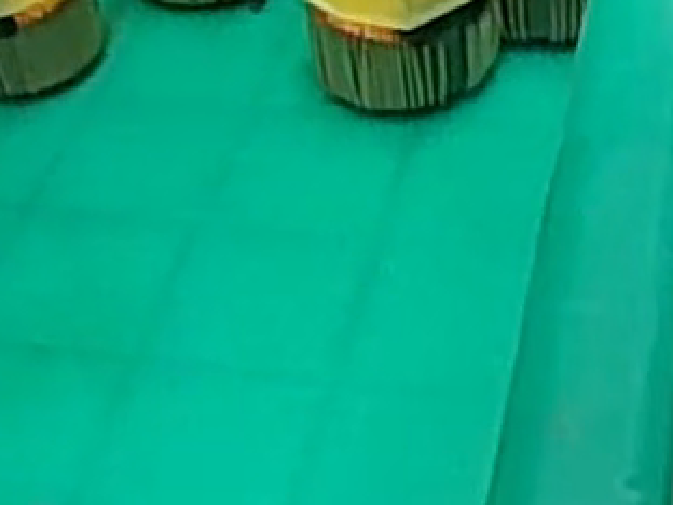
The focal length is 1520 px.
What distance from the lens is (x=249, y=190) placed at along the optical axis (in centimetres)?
22.1

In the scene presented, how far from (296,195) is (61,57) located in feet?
0.16

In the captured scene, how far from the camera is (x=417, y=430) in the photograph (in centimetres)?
18.2

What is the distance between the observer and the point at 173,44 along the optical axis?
25.2cm

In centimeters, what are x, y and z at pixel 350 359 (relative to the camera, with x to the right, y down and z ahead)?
(0.2, 1.3, 19.3)

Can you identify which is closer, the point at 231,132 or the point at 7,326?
the point at 7,326

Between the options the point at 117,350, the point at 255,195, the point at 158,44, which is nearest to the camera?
the point at 117,350

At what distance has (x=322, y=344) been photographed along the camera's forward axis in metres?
0.20

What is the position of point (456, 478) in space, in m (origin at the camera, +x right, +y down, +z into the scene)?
(0.014, 0.026, 0.175)

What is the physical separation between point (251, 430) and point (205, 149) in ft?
0.19

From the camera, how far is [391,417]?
0.604 ft

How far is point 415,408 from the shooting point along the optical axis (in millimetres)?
185

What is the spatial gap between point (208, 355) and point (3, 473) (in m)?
0.03

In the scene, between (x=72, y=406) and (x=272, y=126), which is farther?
(x=272, y=126)

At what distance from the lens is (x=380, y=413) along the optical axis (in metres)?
0.18

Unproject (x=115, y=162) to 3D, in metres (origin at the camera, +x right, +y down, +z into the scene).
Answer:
(-0.033, -0.013, 0.229)

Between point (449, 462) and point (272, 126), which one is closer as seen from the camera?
point (449, 462)

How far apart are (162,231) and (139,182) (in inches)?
0.53

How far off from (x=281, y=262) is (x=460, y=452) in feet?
0.14

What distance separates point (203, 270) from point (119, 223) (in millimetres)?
18

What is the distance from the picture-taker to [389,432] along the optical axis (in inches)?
7.17

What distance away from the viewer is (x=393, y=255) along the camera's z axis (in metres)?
0.21

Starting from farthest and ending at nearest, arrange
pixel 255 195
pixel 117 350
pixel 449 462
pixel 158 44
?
1. pixel 158 44
2. pixel 255 195
3. pixel 117 350
4. pixel 449 462
